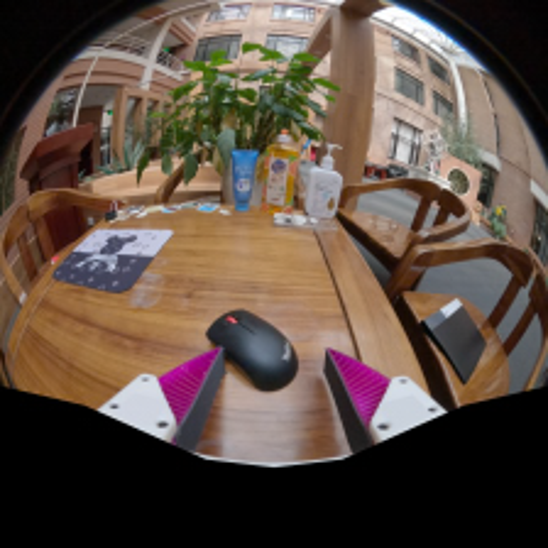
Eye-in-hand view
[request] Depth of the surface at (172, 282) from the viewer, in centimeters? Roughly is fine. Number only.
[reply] 28
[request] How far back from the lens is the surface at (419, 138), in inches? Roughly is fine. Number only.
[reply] 197
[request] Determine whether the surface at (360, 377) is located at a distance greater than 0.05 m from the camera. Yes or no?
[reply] yes
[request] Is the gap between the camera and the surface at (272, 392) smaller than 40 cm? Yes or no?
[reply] yes
